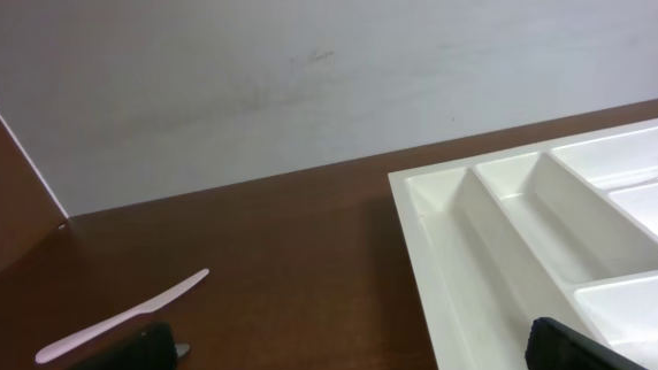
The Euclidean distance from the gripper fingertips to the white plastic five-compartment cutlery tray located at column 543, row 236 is 32.6 cm.
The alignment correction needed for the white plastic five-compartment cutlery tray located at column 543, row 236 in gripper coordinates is 18.4 cm to the right and 11.2 cm down.
